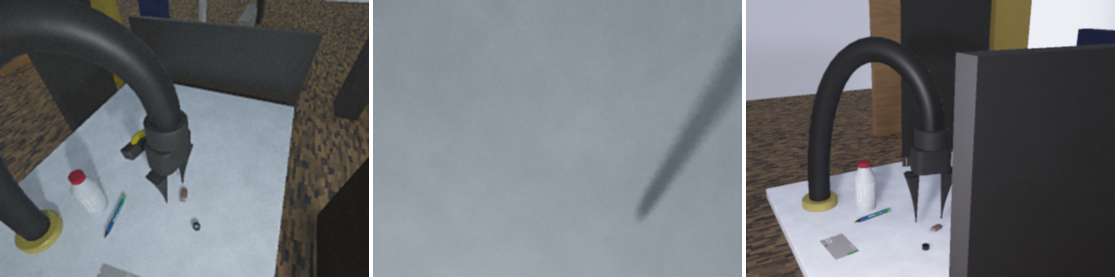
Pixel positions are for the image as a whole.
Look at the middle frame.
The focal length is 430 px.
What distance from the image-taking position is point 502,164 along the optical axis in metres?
0.135

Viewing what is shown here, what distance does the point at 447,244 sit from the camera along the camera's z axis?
0.146 m

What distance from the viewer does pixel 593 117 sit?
12.5cm

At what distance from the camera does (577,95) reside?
125 millimetres

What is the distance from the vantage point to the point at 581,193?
0.131 m

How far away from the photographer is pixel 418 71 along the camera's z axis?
133 mm

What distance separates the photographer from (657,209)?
12.7cm
